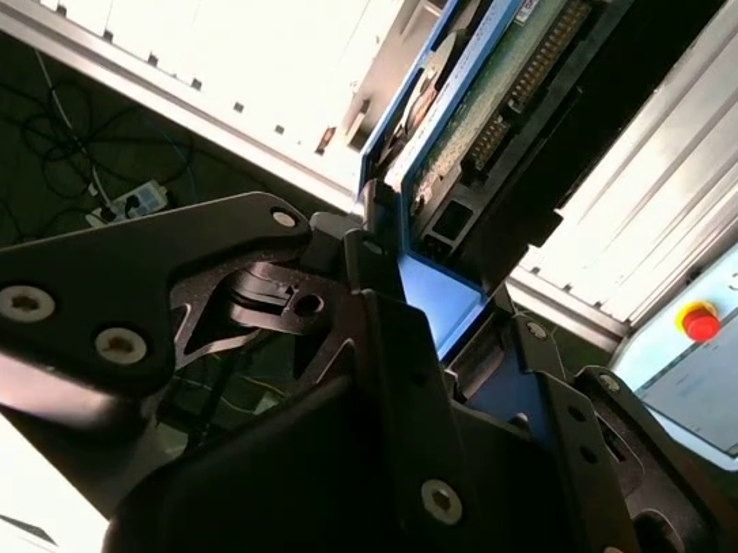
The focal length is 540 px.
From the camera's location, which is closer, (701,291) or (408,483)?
(408,483)

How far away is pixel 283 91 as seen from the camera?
466 mm

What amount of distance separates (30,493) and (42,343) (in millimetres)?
21

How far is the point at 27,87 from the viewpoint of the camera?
51.97 inches

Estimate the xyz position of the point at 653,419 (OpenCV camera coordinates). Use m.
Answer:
(0.062, 0.031, 0.116)

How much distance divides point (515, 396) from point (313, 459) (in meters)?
0.053

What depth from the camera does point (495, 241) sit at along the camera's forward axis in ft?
0.431

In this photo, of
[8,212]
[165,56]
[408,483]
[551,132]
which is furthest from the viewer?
[8,212]

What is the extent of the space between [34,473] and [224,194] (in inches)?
55.93

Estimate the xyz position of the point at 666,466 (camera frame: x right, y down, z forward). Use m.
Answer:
(0.059, 0.037, 0.104)

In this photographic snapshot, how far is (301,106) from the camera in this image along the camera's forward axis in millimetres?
471

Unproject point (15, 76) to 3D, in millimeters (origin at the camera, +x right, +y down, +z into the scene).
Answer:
(-858, -485, 1309)

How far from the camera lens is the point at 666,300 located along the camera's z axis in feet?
1.763

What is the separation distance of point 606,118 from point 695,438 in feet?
1.965

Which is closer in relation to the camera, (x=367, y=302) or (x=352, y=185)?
(x=367, y=302)

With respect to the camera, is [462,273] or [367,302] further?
[462,273]

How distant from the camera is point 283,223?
0.110 metres

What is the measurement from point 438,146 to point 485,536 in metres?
0.109

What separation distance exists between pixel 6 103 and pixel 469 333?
5.198 ft

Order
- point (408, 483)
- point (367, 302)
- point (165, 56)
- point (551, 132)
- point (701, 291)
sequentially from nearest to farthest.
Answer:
point (408, 483) < point (367, 302) < point (551, 132) < point (165, 56) < point (701, 291)

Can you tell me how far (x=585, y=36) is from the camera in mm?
109

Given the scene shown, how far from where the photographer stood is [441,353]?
141mm

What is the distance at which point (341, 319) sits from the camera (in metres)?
0.103
